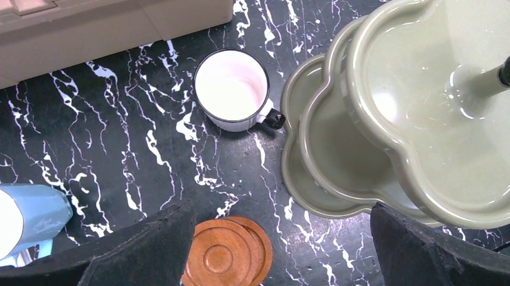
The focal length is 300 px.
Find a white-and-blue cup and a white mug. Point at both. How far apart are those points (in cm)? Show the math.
White-and-blue cup: pixel (35, 206), depth ≈ 32.8 cm
White mug: pixel (232, 82), depth ≈ 34.8 cm
Difference in the image plane ≈ 26.0 cm
Depth difference = 34.8 - 32.8 = 2.0 cm
Straight-line distance = sqrt(difference in the image plane^2 + depth difference^2) = sqrt(26.0^2 + 2.0^2) = 26.1 cm
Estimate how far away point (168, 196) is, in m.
0.428
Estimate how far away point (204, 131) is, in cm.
43.7
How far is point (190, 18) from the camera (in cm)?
38.7
